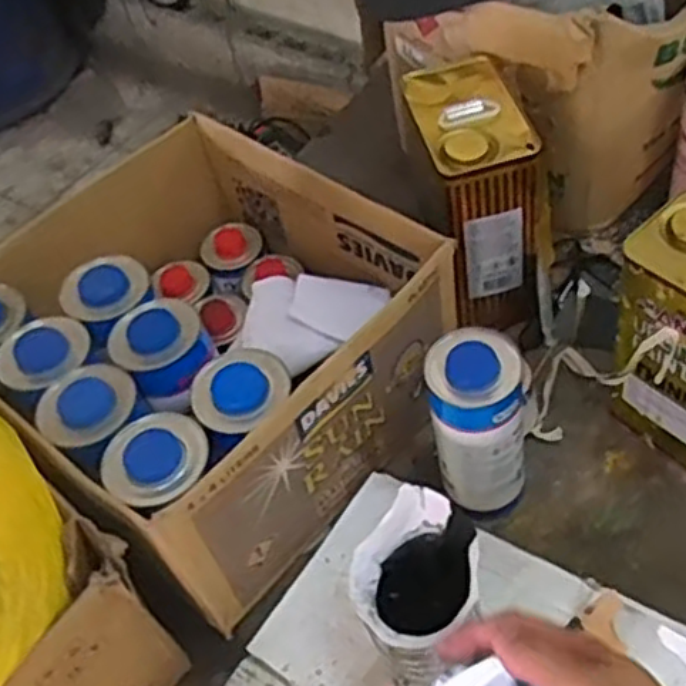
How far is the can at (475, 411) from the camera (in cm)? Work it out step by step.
Opposite edges: (471, 327), (481, 517)
Physical size: about 17.5 cm
Size in the image = sqrt((481 - 471)^2 + (517 - 327)^2) = 190 px
Focal length: about 870 px
Depth = focal length * physical size / size in the image = 870 * 17.5 / 190 = 80.1 cm
